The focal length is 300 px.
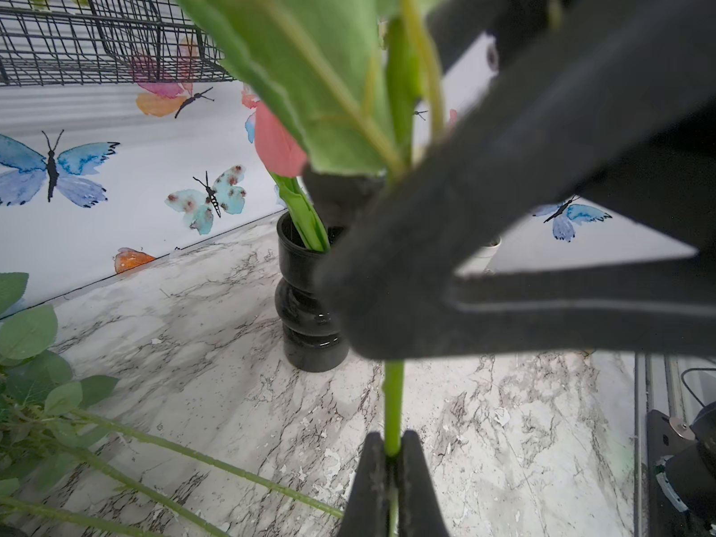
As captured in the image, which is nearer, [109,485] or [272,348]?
[109,485]

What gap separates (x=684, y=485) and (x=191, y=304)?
64.1 cm

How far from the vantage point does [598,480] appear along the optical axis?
0.328 metres

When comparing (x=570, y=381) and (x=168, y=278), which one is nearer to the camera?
(x=570, y=381)

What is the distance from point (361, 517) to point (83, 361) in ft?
1.482

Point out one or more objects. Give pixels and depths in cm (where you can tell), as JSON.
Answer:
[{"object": "bare green stem", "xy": [393, 403], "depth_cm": 7.9}, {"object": "black vase", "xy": [308, 301]}]

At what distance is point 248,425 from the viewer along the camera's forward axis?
340 mm

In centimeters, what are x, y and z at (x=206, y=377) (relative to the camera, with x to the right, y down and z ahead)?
(-18.0, 12.3, 37.7)

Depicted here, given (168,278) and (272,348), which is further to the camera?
(168,278)

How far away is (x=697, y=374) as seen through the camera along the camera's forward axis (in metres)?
0.468

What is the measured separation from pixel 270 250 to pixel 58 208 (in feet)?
0.910

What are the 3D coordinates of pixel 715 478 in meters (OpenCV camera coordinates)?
(0.352, 0.193, 0.262)

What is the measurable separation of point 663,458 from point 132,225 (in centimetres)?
80.2

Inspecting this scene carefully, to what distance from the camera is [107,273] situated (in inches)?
19.83

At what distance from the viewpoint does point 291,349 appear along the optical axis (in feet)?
1.260

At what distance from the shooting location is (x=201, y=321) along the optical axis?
438 mm

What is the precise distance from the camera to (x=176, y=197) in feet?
1.772

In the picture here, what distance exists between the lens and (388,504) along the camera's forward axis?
6.8 cm
